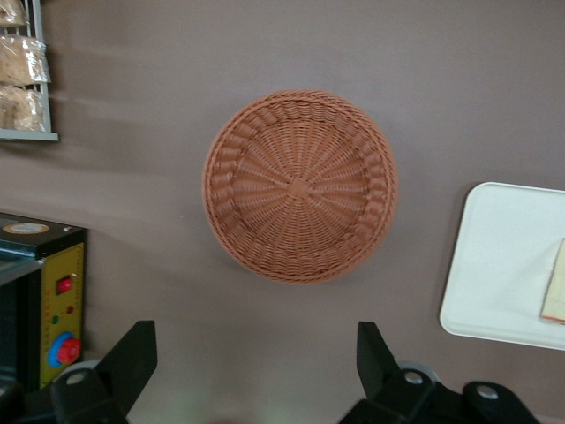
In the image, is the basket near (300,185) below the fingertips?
no
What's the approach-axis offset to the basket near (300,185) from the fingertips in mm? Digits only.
400
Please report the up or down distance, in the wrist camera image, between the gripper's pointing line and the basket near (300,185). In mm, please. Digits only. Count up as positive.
36
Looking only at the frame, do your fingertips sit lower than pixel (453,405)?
no
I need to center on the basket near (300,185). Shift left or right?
right
